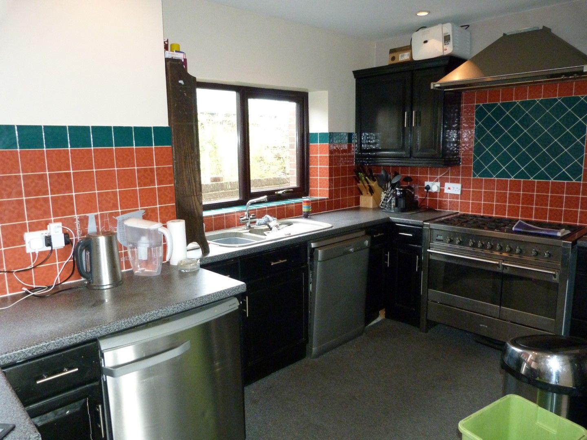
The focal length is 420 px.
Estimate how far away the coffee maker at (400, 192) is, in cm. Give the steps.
Edge pixels: (406, 176), (406, 212)
True span ≈ 33.0 cm
Span in the image = 212 − 176 = 36 px
Depth = focal length × true span / span in the image = 420 × 33.0 / 36 = 385.0 cm
